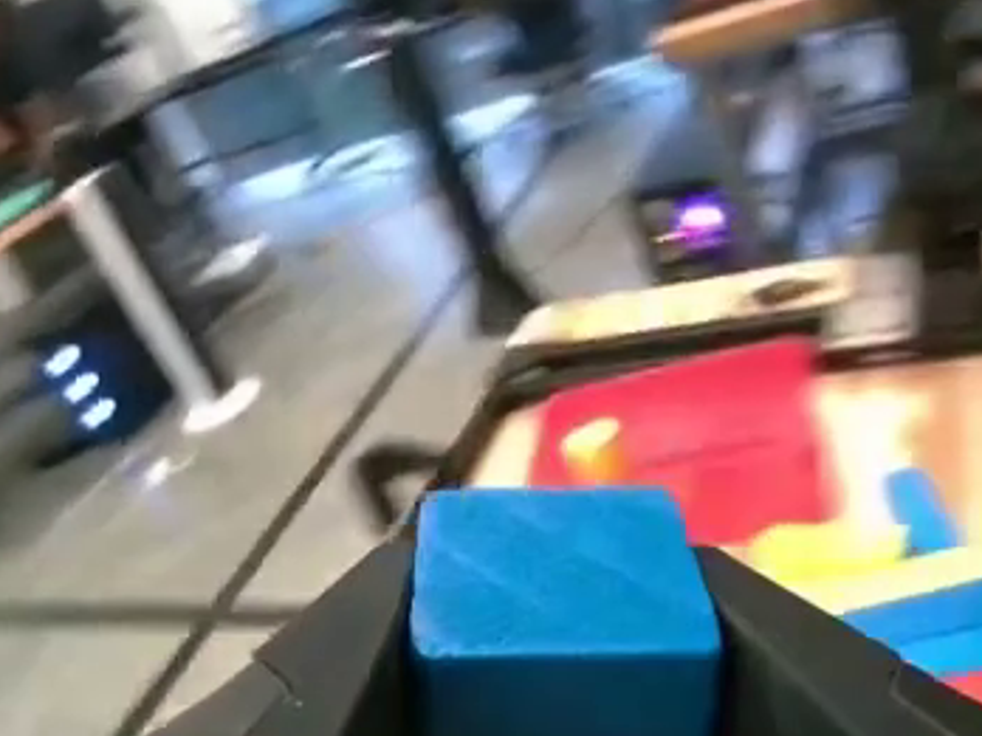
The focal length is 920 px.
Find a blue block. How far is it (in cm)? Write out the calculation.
Position in the image: (562, 618)
Endpoints: (419, 709), (715, 709)
Size in the image = 715 - 419 = 296 px
Real size ≈ 2.7 cm
Depth = focal length × real size / size in the image = 920 × 2.7 / 296 = 8.4 cm
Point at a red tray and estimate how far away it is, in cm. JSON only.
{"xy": [715, 413], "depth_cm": 63.2}
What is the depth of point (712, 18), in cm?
185.6
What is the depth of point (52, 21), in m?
3.832
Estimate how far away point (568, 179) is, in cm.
405.7
